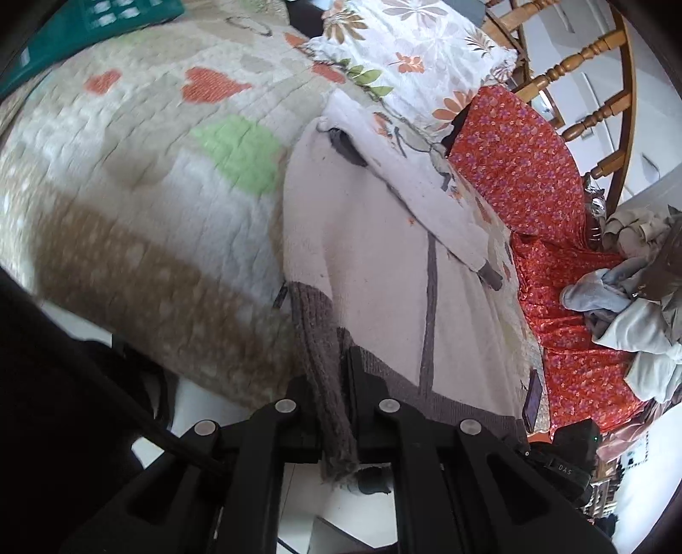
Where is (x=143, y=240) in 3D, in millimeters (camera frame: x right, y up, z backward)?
(-105, 24, -112)

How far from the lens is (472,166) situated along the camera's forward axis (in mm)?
684

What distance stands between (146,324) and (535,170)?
961 mm

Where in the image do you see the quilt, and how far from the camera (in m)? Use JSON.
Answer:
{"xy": [141, 179], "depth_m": 0.121}

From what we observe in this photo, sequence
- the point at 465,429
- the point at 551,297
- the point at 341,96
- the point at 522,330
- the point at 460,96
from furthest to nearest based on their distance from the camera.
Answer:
1. the point at 551,297
2. the point at 522,330
3. the point at 460,96
4. the point at 341,96
5. the point at 465,429

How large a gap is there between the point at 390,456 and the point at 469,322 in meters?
0.263

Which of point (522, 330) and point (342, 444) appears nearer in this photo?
point (342, 444)

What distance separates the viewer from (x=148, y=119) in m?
0.134

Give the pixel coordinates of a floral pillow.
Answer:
[409,56]

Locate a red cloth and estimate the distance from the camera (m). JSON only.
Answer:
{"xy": [524, 179], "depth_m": 0.641}

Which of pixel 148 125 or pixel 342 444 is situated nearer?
pixel 342 444

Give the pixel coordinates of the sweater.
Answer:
[375,273]

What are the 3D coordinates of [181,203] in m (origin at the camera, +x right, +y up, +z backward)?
(-0.096, 0.051, -0.135)

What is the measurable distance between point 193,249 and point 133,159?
0.277 feet

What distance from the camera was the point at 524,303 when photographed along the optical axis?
0.622 m

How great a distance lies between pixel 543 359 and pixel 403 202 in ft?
2.238

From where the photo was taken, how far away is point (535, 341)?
0.602 metres

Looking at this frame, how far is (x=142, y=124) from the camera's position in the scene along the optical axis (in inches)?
5.08

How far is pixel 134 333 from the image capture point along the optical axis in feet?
0.322

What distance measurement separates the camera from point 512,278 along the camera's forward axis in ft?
2.075

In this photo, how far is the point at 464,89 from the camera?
45.7 centimetres
